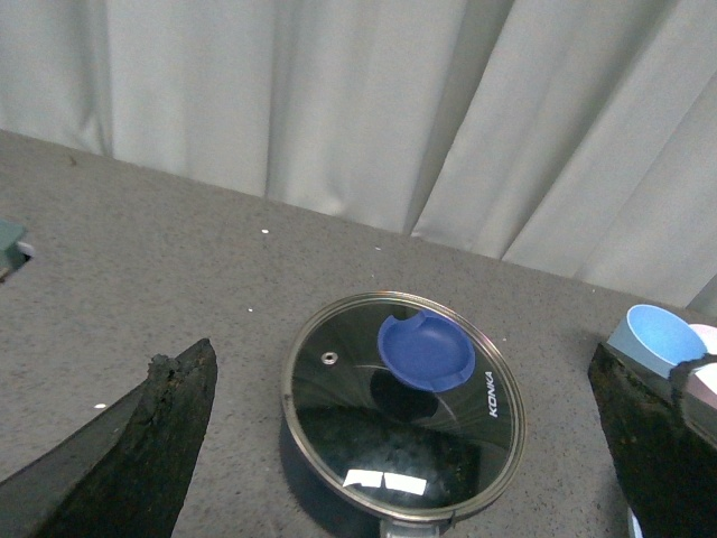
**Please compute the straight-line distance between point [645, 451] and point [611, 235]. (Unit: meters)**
0.549 m

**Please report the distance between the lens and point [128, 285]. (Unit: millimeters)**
431 mm

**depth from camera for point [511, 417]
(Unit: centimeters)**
29.8 cm

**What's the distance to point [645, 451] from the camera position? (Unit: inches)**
3.2 in

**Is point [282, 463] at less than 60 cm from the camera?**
yes

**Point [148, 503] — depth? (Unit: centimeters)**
7.5 cm

